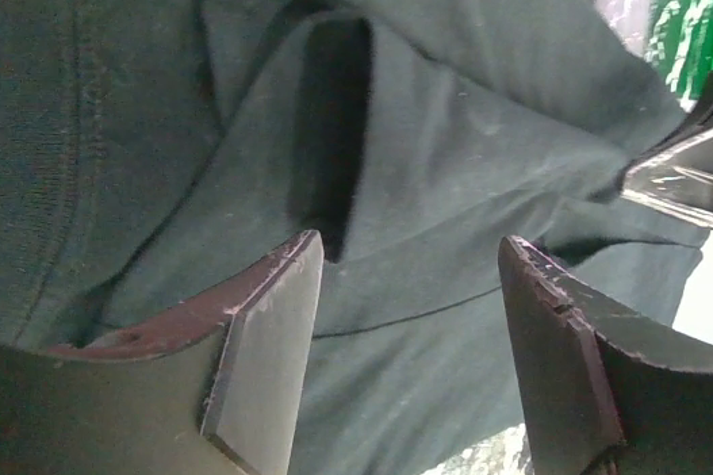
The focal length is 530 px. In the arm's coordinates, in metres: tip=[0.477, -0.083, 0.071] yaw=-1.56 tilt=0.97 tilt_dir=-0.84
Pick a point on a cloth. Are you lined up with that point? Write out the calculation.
Cloth: at (245, 48)
Spot straight below the gripper: (296, 204)
Offset right in the image ≈ -0.016 m
Offset up in the image ≈ 0.054 m
Image right, in the arm's axes = (cos(yaw), sin(yaw)) = (cos(-1.56), sin(-1.56)) = (0.011, -1.000)
Image up, in the arm's axes = (-sin(yaw), cos(yaw)) = (1.000, 0.011)
Move = offset right × image right + offset up × image up = -0.016 × (0.011, -1.000) + 0.054 × (1.000, 0.011) = (0.054, 0.017) m
Goal = tip + move = (0.477, -0.083) + (0.054, 0.017) = (0.531, -0.066) m
Length of the move = √(0.054² + 0.017²) = 0.057 m
Lined up (within 0.02 m)? 0.057 ≥ 0.02, so no
